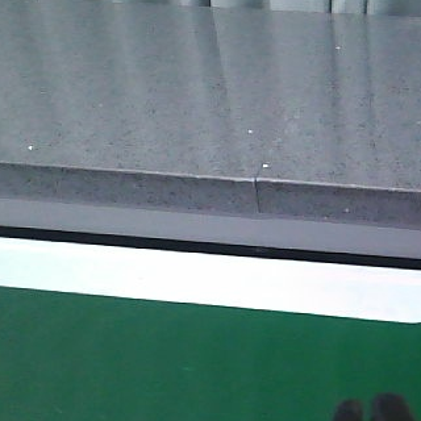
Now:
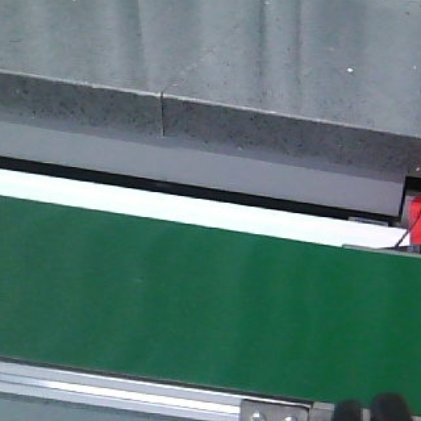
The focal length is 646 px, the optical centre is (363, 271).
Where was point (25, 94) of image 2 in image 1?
[141, 187]
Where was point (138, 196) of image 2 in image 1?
[240, 265]
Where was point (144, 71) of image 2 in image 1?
[237, 153]
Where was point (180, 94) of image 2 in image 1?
[271, 176]
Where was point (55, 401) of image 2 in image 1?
out of view
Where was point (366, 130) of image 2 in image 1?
out of view
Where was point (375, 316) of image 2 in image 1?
out of view
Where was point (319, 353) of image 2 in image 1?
out of view
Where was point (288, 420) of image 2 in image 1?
out of view
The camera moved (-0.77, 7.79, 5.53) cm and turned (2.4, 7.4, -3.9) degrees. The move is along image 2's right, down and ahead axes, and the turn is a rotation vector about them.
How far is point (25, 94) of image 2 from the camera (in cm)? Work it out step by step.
In image 1: (141, 187)
Lens distortion: too large to triangulate
Depth by eye: about 56.1 cm
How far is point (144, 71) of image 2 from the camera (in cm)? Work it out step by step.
In image 1: (237, 153)
Lens distortion: small
Without the rotation = (237, 153) rotated by (-2.4, -7.4, 3.9) degrees = (157, 166)
Parallax in y = 166 - 71 = 95 px
Pixels from centre = 166 - 271 = -105 px
Depth = (focal length * move down - pixels from centre * move ahead) / parallax = (646 * 7.79 - (-105) * 5.53) / 95 = (5032.34 - (-580.65)) / 95 = 5612.99 / 95 = 59.1 cm
